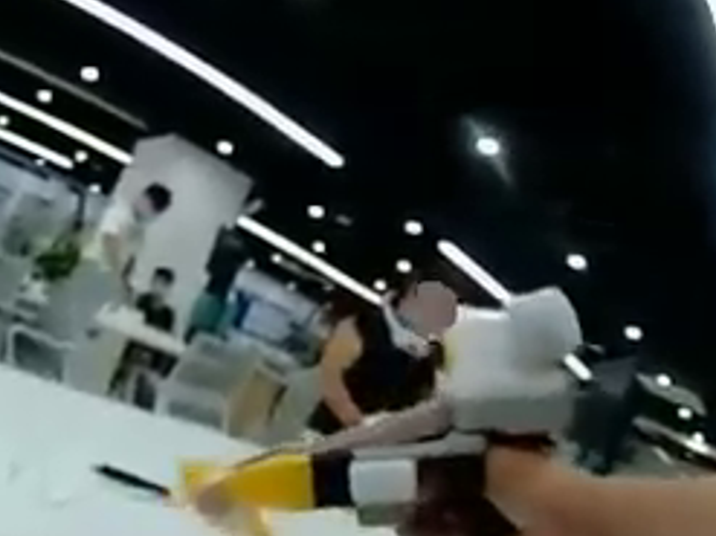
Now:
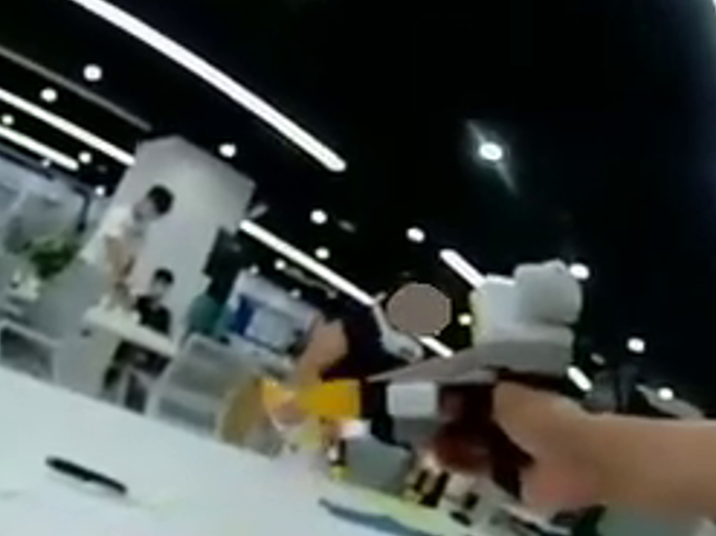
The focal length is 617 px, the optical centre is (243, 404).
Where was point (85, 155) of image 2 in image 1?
[81, 153]
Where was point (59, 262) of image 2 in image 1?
[65, 264]
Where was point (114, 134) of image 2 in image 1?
[111, 133]
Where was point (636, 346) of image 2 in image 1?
[633, 334]
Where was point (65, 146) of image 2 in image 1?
[60, 145]
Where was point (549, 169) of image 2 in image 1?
[545, 164]
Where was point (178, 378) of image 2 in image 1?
[184, 376]
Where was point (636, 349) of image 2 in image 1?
[633, 336]
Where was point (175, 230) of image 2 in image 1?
[174, 228]
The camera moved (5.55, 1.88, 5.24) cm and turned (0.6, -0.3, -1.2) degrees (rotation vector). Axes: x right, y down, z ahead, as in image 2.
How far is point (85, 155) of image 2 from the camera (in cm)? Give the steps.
In image 1: (81, 153)
Lens distortion: too large to triangulate
Depth ≈ 537.1 cm
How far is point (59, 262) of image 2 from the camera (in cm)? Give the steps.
In image 1: (65, 264)
Lens distortion: too large to triangulate
Depth ≈ 296.5 cm
